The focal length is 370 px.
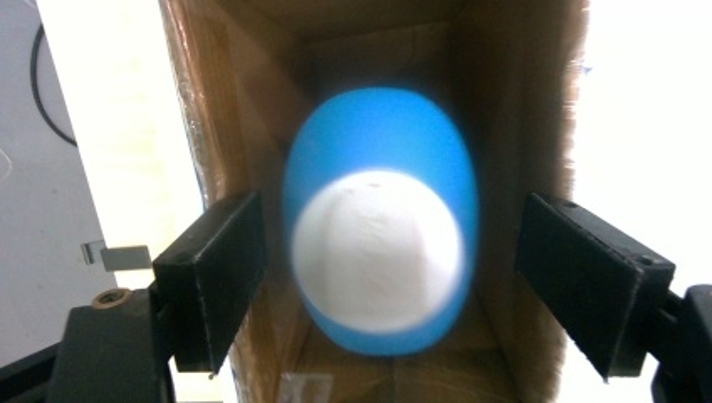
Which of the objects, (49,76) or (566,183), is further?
(49,76)

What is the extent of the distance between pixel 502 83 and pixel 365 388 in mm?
120

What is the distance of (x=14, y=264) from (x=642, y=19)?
1.528 metres

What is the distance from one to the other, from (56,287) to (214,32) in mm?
1370

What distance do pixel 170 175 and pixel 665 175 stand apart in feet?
1.181

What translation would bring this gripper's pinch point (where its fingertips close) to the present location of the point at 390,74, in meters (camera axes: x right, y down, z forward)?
(0.013, -0.091, 0.126)

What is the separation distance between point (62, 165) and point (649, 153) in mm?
1274

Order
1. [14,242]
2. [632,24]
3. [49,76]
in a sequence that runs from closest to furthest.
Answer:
[632,24], [49,76], [14,242]

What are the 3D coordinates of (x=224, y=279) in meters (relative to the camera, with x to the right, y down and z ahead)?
(-0.028, 0.016, 0.076)

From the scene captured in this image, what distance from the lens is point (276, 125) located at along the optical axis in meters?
0.157

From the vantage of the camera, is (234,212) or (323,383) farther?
(323,383)

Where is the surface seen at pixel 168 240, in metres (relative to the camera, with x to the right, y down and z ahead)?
(-0.161, 0.034, 0.311)

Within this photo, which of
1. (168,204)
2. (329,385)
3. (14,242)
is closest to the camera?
(329,385)

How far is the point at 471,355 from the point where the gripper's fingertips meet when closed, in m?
0.067

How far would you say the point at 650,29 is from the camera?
0.734 ft

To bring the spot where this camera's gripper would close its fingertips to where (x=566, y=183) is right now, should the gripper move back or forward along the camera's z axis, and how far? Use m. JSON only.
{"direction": "back", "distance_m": 0.030}

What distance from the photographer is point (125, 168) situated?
299 millimetres

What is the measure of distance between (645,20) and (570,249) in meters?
0.232

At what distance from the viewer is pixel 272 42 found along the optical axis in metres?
0.159

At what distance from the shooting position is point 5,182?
1.036m

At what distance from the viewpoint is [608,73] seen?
0.231 meters

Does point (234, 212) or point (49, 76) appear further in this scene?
point (49, 76)

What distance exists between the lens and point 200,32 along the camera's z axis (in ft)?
0.330

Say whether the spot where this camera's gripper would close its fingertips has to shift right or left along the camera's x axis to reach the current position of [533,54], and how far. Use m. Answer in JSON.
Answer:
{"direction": "right", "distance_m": 0.042}

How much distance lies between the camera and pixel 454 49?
0.730 feet

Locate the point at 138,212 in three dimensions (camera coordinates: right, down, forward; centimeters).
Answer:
(-18.5, 0.9, 30.8)

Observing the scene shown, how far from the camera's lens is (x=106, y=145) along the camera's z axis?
0.972 ft
